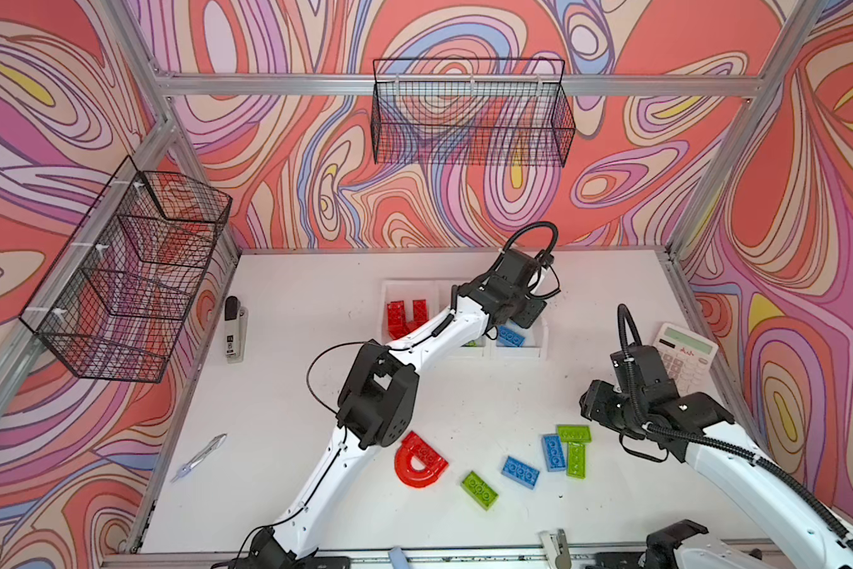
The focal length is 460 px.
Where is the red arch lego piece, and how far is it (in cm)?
(417, 465), 86.5 cm
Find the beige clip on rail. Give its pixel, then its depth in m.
(558, 557), 0.753 m
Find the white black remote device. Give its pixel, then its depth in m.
(236, 316), 1.041 m
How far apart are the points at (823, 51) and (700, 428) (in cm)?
74.2
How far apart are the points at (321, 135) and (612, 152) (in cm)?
66.9
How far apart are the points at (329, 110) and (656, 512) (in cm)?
102.0
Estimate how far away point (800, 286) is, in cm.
85.0
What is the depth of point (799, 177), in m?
0.857
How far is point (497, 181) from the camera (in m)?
1.139
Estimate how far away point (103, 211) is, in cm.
76.1
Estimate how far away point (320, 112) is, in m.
0.994
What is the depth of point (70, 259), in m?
0.696
